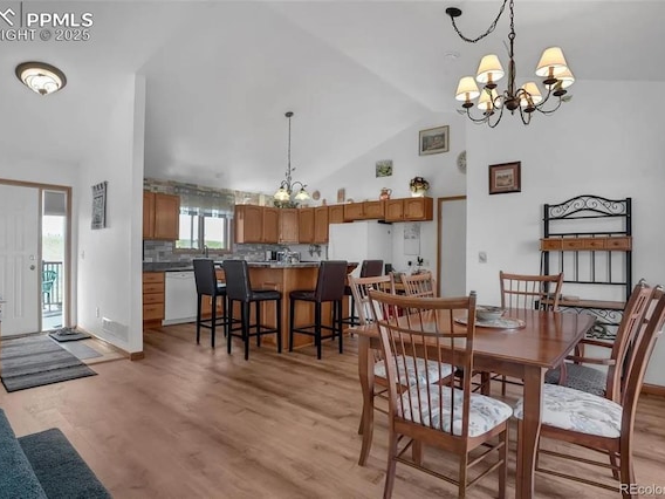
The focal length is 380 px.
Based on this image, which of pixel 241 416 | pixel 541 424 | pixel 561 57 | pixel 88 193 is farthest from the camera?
pixel 88 193

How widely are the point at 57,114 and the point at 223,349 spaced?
3213mm

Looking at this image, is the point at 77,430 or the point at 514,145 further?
the point at 514,145

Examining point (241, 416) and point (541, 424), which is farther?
point (241, 416)

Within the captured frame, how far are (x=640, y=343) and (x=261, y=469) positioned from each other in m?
1.82

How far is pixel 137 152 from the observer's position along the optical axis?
12.9ft

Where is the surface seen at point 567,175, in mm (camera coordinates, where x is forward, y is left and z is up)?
(3611, -2161, 687)

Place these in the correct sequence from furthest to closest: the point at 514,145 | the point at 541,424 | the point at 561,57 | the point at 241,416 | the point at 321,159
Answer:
the point at 321,159
the point at 514,145
the point at 241,416
the point at 561,57
the point at 541,424

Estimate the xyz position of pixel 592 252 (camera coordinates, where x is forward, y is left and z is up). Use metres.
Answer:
(3.51, -2.33, -0.03)

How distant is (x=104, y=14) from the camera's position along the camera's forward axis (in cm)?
308

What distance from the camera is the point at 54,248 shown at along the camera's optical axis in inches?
207

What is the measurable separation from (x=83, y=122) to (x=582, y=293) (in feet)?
18.3

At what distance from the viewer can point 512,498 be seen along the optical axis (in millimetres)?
1786

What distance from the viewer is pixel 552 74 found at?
2.14 metres

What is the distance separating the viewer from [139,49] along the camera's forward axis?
141 inches

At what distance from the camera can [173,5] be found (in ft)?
10.6

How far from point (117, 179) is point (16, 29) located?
1.54 m

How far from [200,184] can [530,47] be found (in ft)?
18.0

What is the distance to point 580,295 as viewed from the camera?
357cm

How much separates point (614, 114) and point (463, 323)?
2682mm

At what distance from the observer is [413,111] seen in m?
5.92

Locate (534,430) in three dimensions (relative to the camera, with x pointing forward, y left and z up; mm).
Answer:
(1526, -787, -707)

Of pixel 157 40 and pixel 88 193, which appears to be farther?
pixel 88 193
